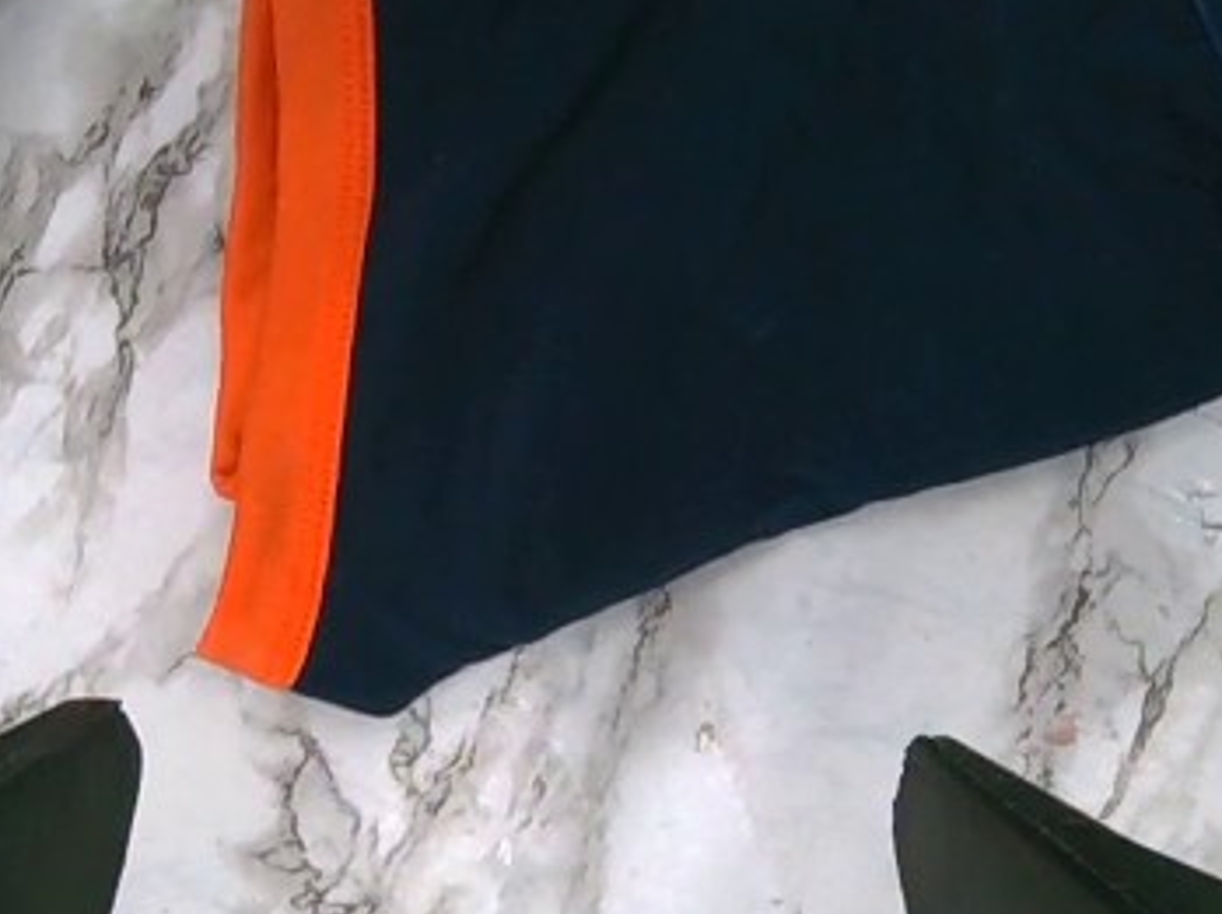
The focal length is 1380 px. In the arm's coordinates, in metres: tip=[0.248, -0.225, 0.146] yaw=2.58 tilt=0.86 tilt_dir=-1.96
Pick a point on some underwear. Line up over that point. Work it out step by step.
Underwear: pixel (761, 138)
Spot straight below the gripper: (640, 672)
Offset right in the image ≈ 0.025 m
Offset up in the image ≈ 0.101 m
Image right, in the arm's axes = (cos(yaw), sin(yaw)) = (cos(2.58), sin(2.58)) = (-0.846, 0.533)
Image up, in the arm's axes = (-sin(yaw), cos(yaw)) = (-0.533, -0.846)
Move = offset right × image right + offset up × image up = 0.025 × (-0.846, 0.533) + 0.101 × (-0.533, -0.846) = (-0.075, -0.072) m
New position = tip + move = (0.248, -0.225) + (-0.075, -0.072) = (0.173, -0.297) m
Distance to move = √((-0.075)² + (-0.072)²) = 0.104 m
Lined up to begin with (within 0.02 m)? 0.104 ≥ 0.02, so no
